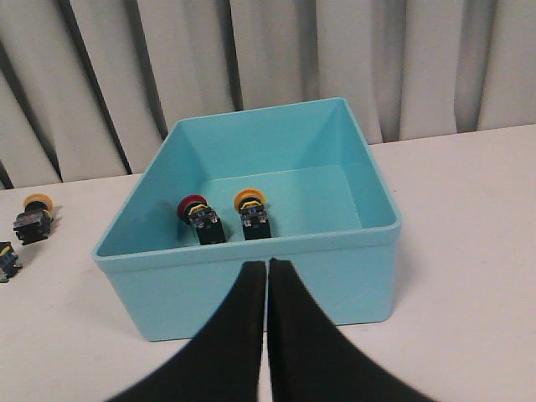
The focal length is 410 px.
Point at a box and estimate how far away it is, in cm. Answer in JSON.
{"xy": [304, 152], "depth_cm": 61.4}
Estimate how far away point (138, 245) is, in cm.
40.2
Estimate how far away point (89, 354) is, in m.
0.381
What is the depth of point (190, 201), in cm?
51.4
